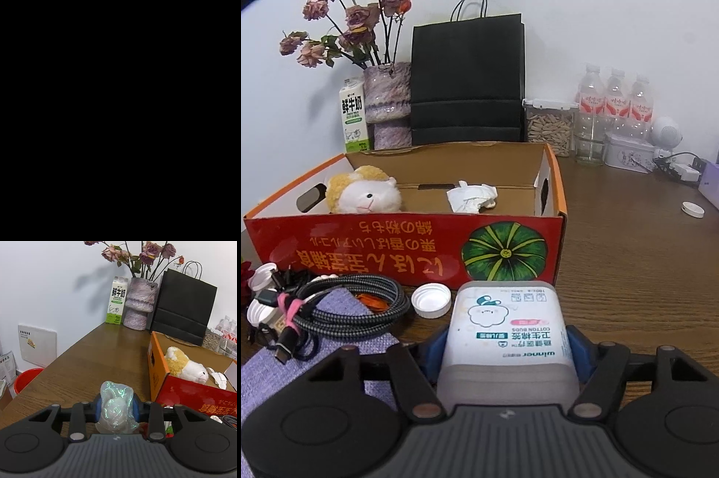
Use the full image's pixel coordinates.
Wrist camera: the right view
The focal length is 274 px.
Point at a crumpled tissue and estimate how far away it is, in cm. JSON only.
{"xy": [471, 197], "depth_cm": 31.4}
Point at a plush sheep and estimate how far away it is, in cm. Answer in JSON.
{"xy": [363, 191], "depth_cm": 27.8}
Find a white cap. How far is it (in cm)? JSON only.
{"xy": [431, 300], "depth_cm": 19.7}
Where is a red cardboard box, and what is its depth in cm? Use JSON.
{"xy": [405, 250], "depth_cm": 19.5}
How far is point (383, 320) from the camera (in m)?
0.151
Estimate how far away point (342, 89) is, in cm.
50.6
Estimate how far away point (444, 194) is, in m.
0.374
